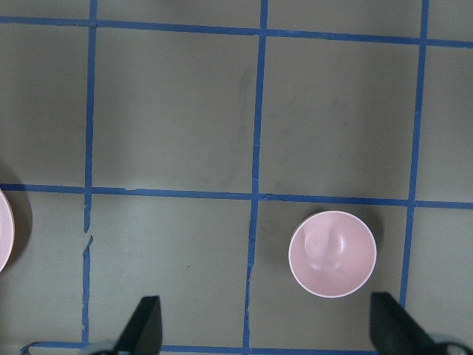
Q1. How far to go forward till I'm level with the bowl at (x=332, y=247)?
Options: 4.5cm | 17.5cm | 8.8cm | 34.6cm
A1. 34.6cm

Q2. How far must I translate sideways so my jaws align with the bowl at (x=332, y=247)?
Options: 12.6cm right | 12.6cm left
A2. 12.6cm right

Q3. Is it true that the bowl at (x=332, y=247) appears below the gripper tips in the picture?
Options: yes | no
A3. no

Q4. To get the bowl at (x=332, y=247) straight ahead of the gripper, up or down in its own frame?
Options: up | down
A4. down

